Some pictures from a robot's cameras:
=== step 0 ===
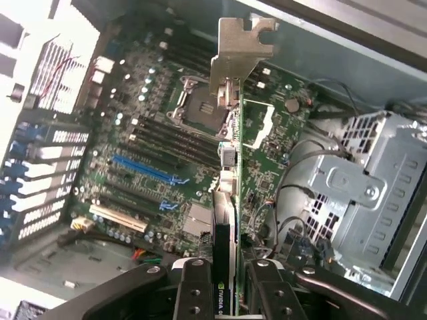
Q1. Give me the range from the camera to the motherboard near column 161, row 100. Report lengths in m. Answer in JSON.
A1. {"value_m": 0.377}

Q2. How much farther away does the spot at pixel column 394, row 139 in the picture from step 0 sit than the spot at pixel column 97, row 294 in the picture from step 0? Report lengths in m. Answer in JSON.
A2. {"value_m": 0.224}

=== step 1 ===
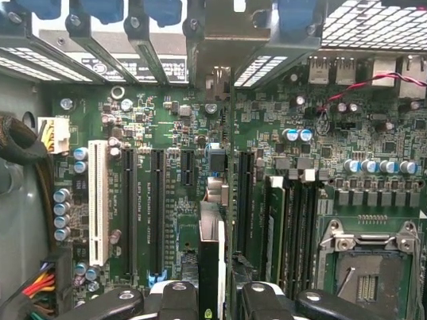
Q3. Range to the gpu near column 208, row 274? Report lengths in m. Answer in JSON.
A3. {"value_m": 0.122}

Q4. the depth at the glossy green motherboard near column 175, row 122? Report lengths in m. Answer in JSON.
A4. {"value_m": 0.219}

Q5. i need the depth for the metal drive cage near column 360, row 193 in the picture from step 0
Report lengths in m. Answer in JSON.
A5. {"value_m": 0.313}

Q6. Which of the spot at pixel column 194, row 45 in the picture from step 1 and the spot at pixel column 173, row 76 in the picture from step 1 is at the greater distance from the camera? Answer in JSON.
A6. {"value": "spot at pixel column 173, row 76 in the picture from step 1"}

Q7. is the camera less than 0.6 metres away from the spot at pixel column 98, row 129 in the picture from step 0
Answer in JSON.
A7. {"value": true}

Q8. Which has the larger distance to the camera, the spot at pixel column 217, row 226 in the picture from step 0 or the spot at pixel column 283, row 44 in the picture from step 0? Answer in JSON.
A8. {"value": "spot at pixel column 283, row 44 in the picture from step 0"}

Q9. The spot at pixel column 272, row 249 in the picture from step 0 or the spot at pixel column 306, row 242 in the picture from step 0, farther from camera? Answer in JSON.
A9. {"value": "spot at pixel column 272, row 249 in the picture from step 0"}

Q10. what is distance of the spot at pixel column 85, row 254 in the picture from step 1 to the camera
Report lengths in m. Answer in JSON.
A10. {"value_m": 0.219}

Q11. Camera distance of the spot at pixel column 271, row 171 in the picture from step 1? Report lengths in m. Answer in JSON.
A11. {"value_m": 0.226}

